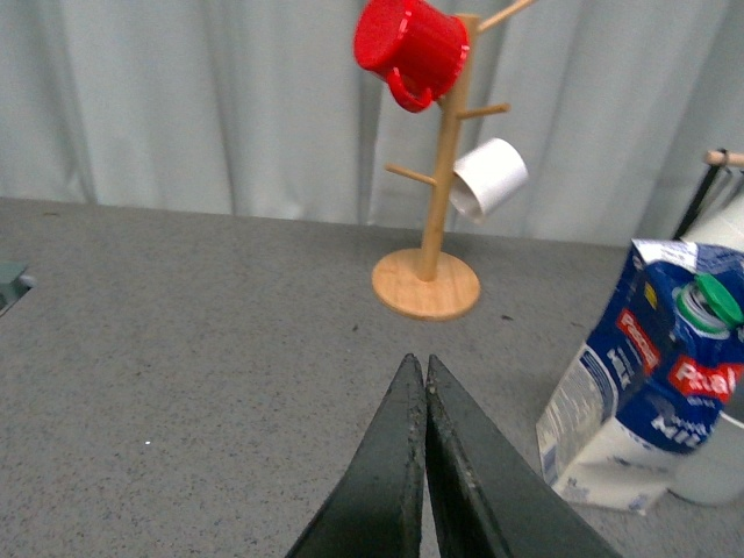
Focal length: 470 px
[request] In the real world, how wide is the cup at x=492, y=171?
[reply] Approx. 6.4 centimeters.
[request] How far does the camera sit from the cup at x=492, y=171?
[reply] Approx. 47.8 centimeters.
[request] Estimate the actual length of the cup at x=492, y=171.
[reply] Approx. 9.2 centimeters.
